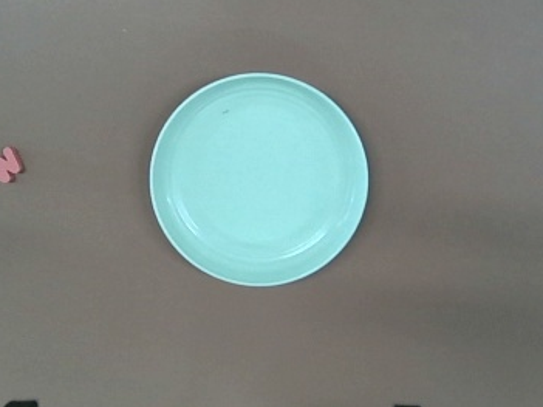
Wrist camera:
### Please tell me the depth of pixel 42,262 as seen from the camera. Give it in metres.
About 0.59 metres.

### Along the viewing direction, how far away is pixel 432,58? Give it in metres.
About 0.54 metres from the camera.

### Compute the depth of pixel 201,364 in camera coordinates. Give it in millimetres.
Depth: 618 millimetres.

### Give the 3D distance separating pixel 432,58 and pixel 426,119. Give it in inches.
2 inches

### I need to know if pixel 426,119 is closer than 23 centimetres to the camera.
no

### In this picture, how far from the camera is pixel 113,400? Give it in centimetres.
Roughly 63 centimetres.

